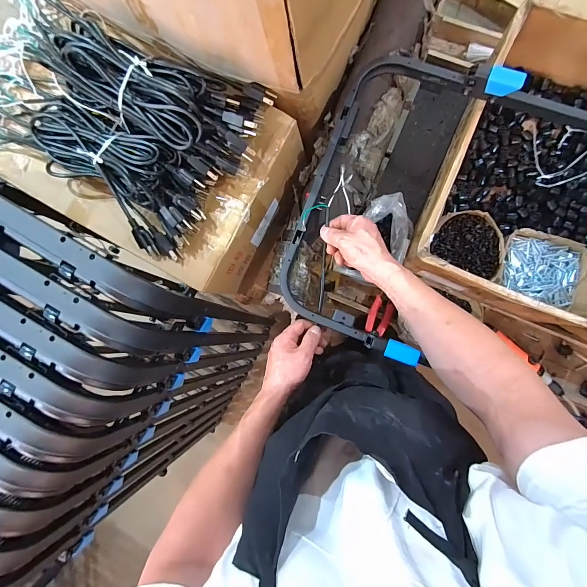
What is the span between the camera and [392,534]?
0.257 m

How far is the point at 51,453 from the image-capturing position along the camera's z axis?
1.716ft

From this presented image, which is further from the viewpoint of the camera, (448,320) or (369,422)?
(448,320)

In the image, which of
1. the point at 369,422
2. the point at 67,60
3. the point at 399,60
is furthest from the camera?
the point at 399,60

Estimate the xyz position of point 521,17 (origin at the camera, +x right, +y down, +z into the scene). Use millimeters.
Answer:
(414, -501, 568)

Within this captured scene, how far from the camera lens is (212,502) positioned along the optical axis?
45.3 centimetres

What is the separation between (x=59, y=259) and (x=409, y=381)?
1.879 ft

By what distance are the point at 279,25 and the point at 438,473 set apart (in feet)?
1.748

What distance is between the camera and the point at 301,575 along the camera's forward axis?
0.265 m

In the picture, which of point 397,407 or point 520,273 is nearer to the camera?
point 397,407

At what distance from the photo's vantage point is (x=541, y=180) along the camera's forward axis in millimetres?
697

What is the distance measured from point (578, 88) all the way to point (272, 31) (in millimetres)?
706

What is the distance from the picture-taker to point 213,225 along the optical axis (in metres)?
0.579

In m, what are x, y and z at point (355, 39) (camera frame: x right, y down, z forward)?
(0.120, -0.483, 0.614)

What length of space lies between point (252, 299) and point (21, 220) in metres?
0.485

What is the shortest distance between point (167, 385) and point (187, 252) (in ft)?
0.853

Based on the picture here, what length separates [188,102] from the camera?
488 mm

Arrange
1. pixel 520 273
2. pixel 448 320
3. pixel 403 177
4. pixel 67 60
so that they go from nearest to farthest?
pixel 448 320, pixel 67 60, pixel 520 273, pixel 403 177

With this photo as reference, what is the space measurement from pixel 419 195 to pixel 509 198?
0.632 ft

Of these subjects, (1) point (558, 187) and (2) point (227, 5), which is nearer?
(2) point (227, 5)

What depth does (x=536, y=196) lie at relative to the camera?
70.3 cm

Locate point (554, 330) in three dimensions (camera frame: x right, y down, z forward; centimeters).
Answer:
(60.1, 8.5, 73.9)

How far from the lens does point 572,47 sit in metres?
0.611
